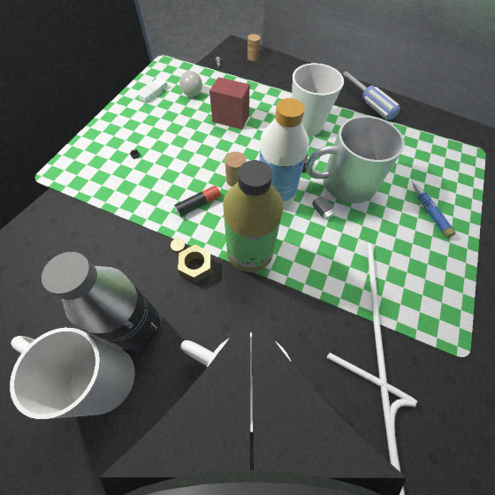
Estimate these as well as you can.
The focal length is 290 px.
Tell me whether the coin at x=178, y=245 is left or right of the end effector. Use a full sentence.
From the hand's current position, the coin at x=178, y=245 is to the left.
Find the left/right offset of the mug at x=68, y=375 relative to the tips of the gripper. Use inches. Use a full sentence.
The left/right gap between the gripper fingers and the mug at x=68, y=375 measures 7 inches left.
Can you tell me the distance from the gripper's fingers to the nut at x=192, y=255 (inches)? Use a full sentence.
Measured from the fingertips, the nut at x=192, y=255 is 11 inches away.
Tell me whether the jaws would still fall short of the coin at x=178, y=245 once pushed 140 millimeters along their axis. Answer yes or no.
yes
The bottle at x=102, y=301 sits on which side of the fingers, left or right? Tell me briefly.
The bottle at x=102, y=301 lies to the gripper's left.
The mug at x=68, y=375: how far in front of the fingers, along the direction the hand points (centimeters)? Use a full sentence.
Only counting the approach direction, the mug at x=68, y=375 is forward of the fingertip plane by 13 centimeters.
